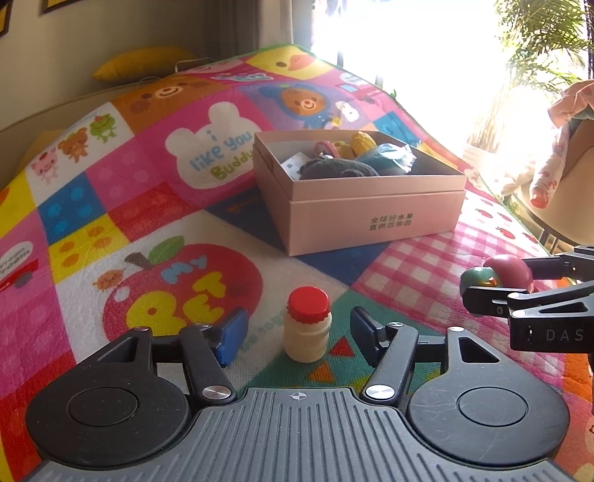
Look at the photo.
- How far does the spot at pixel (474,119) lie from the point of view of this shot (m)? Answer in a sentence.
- The image puts the spot at pixel (474,119) at a depth of 1.41 m.
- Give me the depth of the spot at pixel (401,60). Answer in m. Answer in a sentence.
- The spot at pixel (401,60) lies at roughly 2.01 m from the camera.
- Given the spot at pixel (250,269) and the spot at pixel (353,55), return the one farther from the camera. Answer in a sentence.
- Comparing the spot at pixel (250,269) with the spot at pixel (353,55), the object at greater depth is the spot at pixel (353,55).
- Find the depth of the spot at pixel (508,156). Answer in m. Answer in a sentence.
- From the lens, the spot at pixel (508,156) is about 1.25 m away.
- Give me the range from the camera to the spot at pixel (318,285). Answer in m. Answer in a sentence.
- Seen from the camera, the spot at pixel (318,285) lies at a depth of 0.21 m.
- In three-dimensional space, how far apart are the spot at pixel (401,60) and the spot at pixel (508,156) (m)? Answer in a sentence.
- The direct distance between the spot at pixel (401,60) and the spot at pixel (508,156) works out to 1.41 m.
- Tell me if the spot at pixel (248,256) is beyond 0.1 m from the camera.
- Yep.
